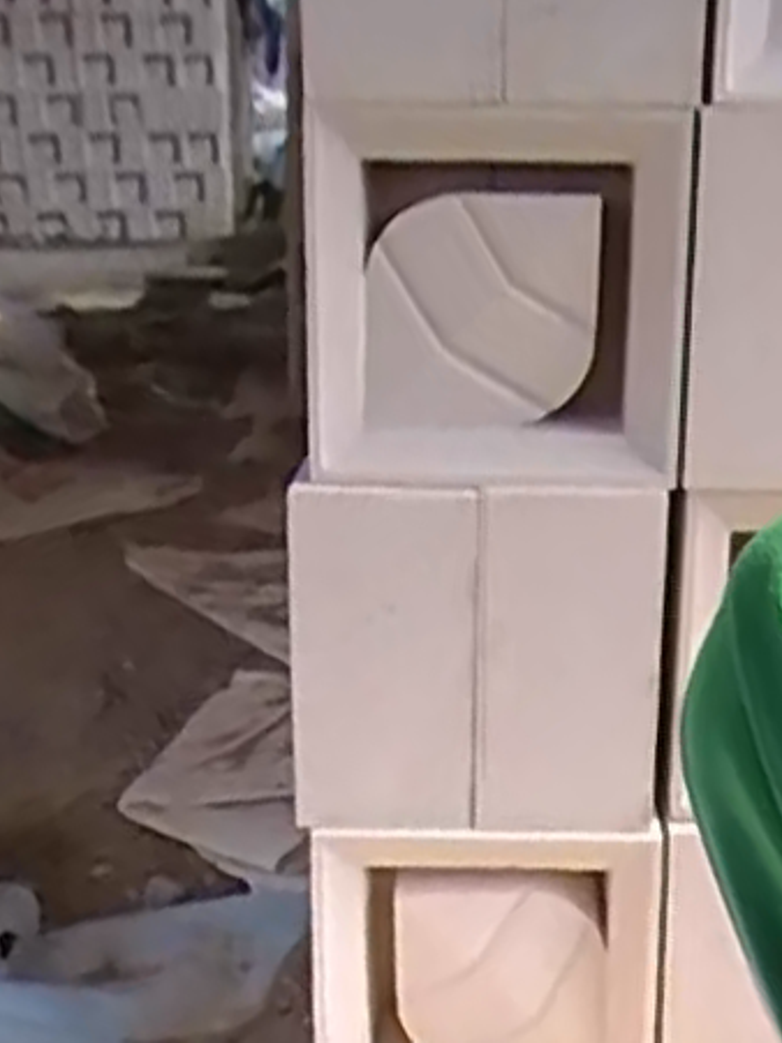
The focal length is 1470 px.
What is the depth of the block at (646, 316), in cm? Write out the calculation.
Edge pixels: (306, 292), (685, 292)
Real size: about 21.7 cm
Apparent size = 685 - 306 = 379 px
Depth = focal length * real size / apparent size = 1470 * 21.7 / 379 = 84.2 cm
